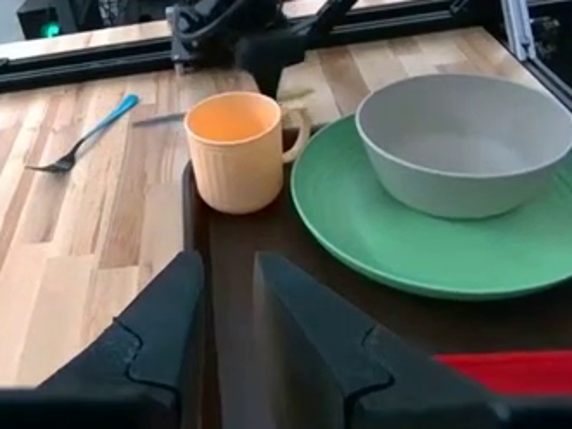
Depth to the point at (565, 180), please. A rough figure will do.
I'd estimate 51 cm.
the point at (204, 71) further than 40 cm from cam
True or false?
True.
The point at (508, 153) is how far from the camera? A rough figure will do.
Estimated at 56 cm.
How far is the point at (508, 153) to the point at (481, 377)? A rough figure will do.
Estimated: 25 cm.
